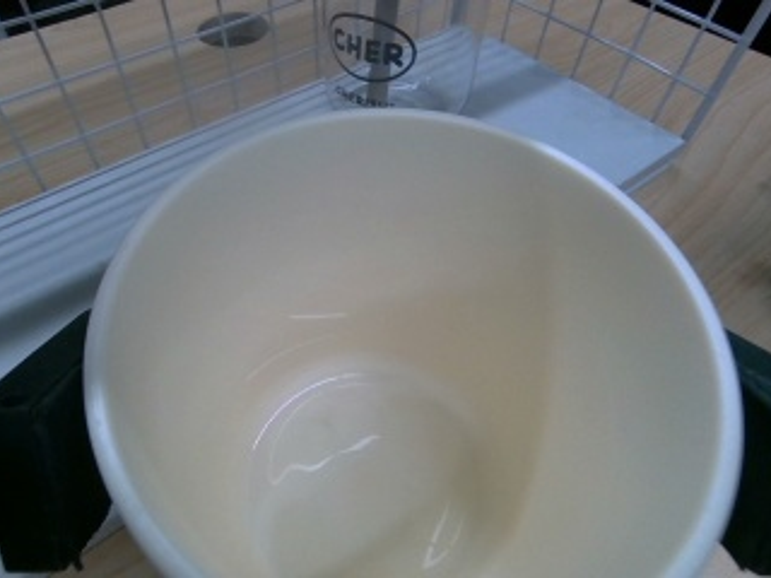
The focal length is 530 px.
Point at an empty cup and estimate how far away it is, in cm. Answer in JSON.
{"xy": [408, 350], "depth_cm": 12.9}
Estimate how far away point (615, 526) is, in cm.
7.0
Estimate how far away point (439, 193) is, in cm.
10.0
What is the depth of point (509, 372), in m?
0.11
